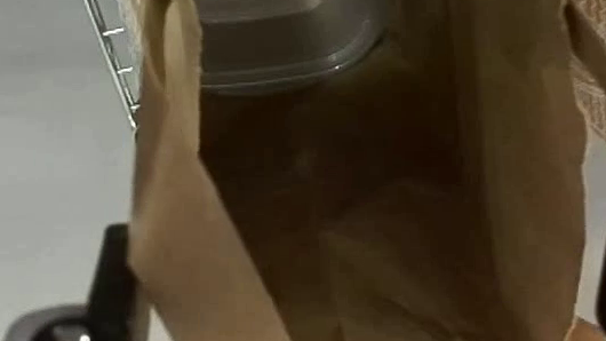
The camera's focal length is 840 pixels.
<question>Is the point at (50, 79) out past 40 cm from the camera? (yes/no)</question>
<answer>Yes</answer>
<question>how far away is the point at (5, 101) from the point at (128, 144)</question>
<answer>Approx. 18.0 cm</answer>
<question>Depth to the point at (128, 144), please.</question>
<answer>Approx. 83.0 cm</answer>
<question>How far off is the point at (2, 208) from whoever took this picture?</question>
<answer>Approx. 74.8 cm</answer>
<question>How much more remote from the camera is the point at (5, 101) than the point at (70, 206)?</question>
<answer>Approx. 15.6 cm</answer>
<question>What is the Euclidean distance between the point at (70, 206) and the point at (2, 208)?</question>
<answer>Approx. 6.3 cm</answer>
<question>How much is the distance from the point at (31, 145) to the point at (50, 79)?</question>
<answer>Approx. 14.0 cm</answer>
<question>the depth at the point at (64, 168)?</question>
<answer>Approx. 80.0 cm</answer>
